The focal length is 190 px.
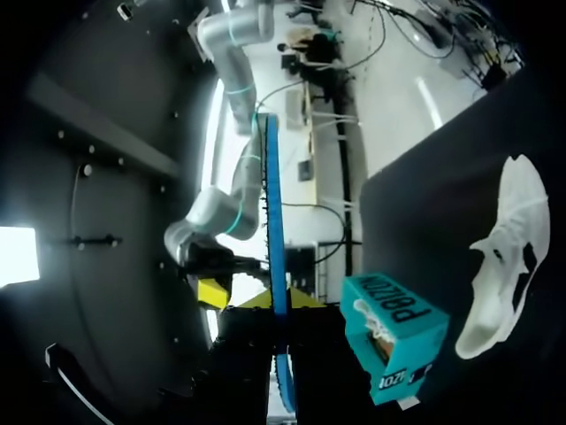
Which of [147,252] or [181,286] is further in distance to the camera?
[181,286]

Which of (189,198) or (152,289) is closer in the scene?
(152,289)

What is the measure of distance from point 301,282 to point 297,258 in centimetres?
37.2

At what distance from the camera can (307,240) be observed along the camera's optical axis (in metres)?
3.066

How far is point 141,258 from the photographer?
7.110 ft

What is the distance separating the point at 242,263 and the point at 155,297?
3.117m

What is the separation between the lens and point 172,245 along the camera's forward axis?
357mm

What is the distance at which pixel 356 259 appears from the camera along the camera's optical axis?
283.9cm

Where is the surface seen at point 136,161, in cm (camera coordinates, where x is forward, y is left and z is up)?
(176.0, 188.5, 72.0)

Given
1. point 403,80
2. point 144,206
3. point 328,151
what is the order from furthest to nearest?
point 328,151 > point 144,206 > point 403,80

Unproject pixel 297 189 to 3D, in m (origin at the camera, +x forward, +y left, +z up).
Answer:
(3.132, -0.229, 0.472)

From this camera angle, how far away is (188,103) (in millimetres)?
3019

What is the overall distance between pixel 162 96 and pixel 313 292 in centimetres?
417.6

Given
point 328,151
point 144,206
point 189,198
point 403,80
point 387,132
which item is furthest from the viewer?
point 328,151

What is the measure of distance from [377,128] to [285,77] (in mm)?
2741

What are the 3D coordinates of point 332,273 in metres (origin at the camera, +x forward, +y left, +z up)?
(3.061, -0.829, -0.955)

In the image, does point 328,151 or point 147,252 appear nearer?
point 147,252

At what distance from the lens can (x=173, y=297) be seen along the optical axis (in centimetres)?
277.5

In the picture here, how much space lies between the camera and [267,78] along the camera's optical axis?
10.952 feet

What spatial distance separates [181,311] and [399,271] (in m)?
3.714

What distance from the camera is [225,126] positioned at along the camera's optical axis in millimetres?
3244

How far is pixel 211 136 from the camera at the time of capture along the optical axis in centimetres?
293.2

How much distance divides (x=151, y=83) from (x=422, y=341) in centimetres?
381.2
